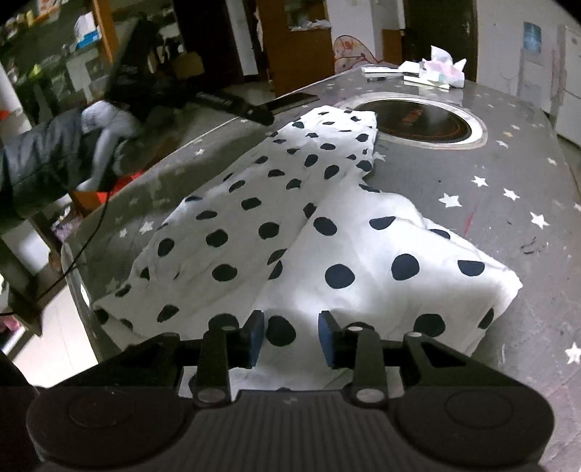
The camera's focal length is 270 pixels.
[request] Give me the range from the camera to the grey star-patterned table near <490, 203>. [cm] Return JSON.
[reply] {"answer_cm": 24.6}
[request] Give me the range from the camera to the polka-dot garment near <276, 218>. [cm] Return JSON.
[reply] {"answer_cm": 26.0}
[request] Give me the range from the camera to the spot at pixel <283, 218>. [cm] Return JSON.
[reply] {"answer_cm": 25.7}
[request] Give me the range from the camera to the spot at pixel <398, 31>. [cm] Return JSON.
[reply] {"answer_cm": 225.6}
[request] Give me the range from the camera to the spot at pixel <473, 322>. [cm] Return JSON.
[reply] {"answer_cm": 14.1}
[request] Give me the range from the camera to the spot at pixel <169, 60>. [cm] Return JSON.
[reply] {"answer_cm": 287.7}
